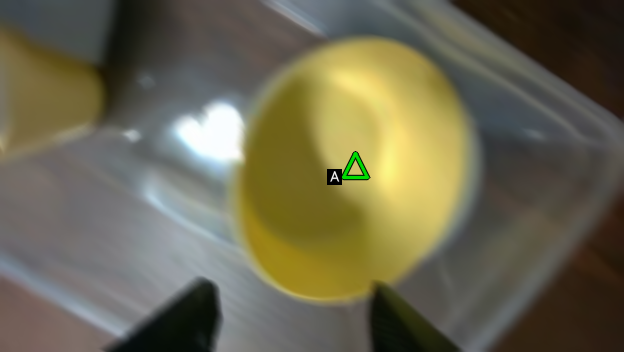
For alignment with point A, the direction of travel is right.
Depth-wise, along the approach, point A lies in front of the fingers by four inches.
